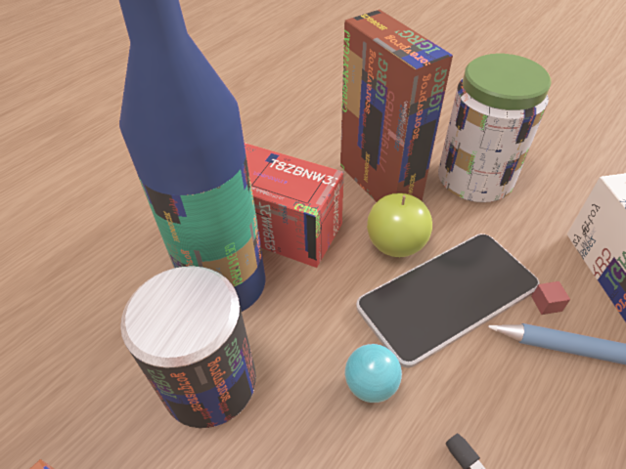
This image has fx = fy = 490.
<question>the depth at the plug located at (x=464, y=452)?</question>
<answer>That's 13.3 inches.</answer>
<question>In terms of depth, which comes first from the camera: the cube located at (x=550, y=298) or the ball located at (x=373, y=373)?</question>
<answer>The ball sits closer.</answer>
<question>Find the real distance, not the image one, between the box located at (x=390, y=105) and the plug located at (x=464, y=452).</question>
<answer>I'd say 11.0 inches.</answer>
<question>Judging from the image, how far is the cube located at (x=550, y=298) from the ball located at (x=373, y=373)?</question>
<answer>Straight line: 6.9 inches.</answer>
<question>Tell me the distance from the viewpoint to the box located at (x=390, y=105).</question>
<answer>Looks like 16.6 inches.</answer>
<question>Tell me if the point at (x=275, y=249) is beyond 40 inches from the camera. (Y/N)</question>
<answer>N</answer>
<question>What's the z-distance of the point at (x=99, y=83) from the camera?</question>
<answer>It's roughly 26.9 inches from the lens.</answer>
